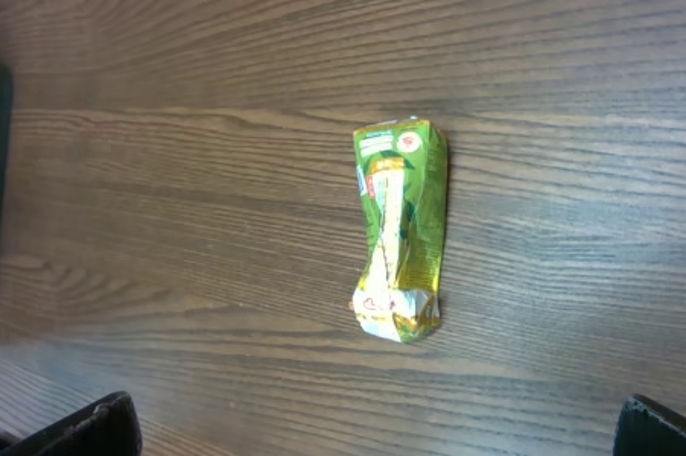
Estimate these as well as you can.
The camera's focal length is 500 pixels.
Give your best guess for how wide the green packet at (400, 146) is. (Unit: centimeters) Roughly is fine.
Roughly 5cm.
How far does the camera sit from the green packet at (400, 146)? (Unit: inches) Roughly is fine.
Roughly 12in.
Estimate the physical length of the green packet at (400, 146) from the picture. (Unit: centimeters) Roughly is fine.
Roughly 14cm.
